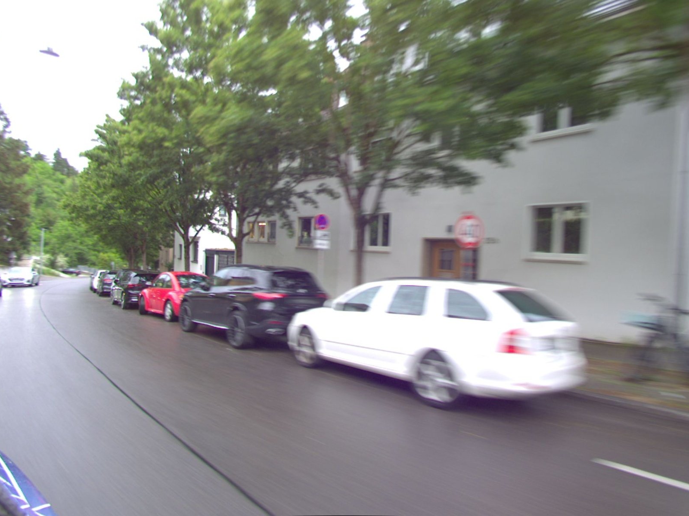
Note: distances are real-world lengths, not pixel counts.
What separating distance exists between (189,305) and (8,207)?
5630 cm

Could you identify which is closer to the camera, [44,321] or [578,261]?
[578,261]

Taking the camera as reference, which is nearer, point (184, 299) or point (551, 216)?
point (184, 299)

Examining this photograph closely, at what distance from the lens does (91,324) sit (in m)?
11.3

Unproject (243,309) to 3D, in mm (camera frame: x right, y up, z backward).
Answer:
(-2033, -1015, -8694)

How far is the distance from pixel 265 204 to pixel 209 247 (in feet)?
55.1

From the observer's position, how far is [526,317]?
14.4 feet

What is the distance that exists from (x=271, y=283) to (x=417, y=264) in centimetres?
648

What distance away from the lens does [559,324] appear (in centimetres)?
465

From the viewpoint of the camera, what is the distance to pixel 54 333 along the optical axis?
949 cm

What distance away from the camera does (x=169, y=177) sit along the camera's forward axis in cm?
1588

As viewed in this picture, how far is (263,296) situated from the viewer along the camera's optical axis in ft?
25.5

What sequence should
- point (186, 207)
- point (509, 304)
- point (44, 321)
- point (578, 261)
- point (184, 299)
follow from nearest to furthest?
1. point (509, 304)
2. point (578, 261)
3. point (184, 299)
4. point (44, 321)
5. point (186, 207)

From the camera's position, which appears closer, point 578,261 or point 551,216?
point 578,261

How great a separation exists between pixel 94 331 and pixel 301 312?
5.73m

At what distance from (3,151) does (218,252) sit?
1651 inches

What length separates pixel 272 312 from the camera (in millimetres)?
7894

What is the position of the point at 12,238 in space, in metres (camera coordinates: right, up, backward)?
(-40.89, 2.33, -53.16)

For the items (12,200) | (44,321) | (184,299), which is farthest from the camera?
(12,200)

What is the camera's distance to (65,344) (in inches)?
322

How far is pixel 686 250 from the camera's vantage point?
28.4 feet

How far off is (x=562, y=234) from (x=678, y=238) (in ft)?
14.4

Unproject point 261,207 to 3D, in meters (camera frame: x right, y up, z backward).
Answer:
(-2.72, 1.63, -14.13)
